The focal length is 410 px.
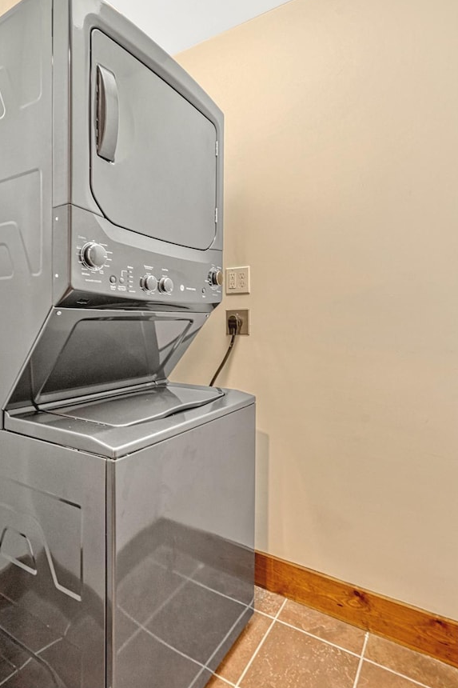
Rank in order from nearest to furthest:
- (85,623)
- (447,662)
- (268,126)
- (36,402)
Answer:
(85,623)
(36,402)
(447,662)
(268,126)

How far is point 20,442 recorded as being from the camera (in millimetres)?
1029

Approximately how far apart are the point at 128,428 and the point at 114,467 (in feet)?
0.50

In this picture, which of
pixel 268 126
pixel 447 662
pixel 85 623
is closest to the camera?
pixel 85 623

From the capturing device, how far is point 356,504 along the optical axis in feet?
5.08

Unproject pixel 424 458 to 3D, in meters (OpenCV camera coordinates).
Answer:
(0.68, 0.40, 1.42)

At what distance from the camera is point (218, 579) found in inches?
50.4

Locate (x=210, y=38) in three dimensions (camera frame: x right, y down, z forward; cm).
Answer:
(-8, -139, 189)

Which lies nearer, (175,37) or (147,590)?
(147,590)

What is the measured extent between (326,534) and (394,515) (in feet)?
0.94

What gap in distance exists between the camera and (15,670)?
109 cm

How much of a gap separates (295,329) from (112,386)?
75 centimetres

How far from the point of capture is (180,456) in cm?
108

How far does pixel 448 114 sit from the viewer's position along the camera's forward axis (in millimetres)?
1364

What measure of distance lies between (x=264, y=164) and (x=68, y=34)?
978 mm

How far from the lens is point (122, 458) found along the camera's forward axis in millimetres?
889

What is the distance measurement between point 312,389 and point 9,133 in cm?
128

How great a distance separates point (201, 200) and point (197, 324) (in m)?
0.43

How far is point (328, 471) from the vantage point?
1603 millimetres

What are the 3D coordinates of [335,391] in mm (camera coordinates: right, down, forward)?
(412, 185, 1583)

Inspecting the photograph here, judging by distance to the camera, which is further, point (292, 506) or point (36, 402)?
point (292, 506)

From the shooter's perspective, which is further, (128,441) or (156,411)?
(156,411)

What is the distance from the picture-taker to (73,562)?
935 mm
